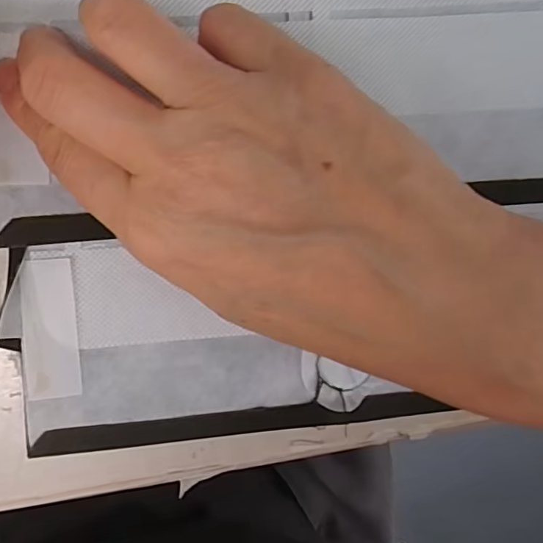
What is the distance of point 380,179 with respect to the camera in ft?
0.407

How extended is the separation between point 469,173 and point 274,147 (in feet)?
0.346

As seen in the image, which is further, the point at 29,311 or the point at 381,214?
the point at 29,311

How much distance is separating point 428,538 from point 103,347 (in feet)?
4.844

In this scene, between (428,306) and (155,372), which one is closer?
(428,306)

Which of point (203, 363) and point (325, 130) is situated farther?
point (203, 363)

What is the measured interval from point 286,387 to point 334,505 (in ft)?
0.862

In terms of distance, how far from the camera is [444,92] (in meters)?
0.189

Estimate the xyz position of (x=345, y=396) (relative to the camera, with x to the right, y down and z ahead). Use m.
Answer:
(0.028, 0.047, 0.193)

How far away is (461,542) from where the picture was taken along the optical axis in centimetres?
129.8

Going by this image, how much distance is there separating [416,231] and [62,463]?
150mm

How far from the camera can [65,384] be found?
17.9cm

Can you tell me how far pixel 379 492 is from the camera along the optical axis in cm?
44.6

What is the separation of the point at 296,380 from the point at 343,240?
0.086 m

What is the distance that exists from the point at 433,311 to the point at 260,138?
0.061 meters

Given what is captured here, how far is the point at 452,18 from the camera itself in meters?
0.185

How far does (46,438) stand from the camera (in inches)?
7.12

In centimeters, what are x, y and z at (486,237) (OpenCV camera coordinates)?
(5.4, -0.9, 12.6)

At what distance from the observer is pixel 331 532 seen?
1.328 feet

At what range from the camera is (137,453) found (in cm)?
18.9

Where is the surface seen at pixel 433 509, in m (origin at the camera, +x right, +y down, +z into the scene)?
(0.441, 0.648, 1.440)
